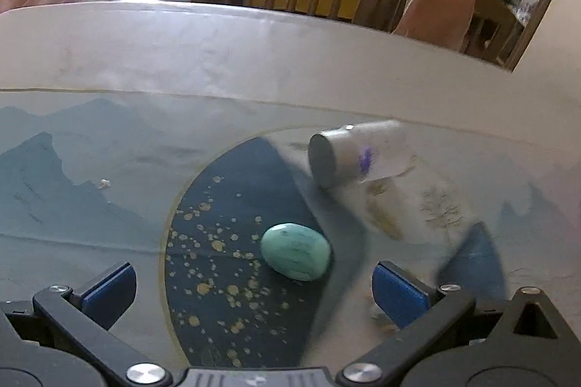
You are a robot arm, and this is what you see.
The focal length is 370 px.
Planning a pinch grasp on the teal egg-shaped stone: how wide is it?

0.041 meters

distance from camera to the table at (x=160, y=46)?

0.344 meters

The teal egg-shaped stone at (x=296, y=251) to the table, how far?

0.253 meters

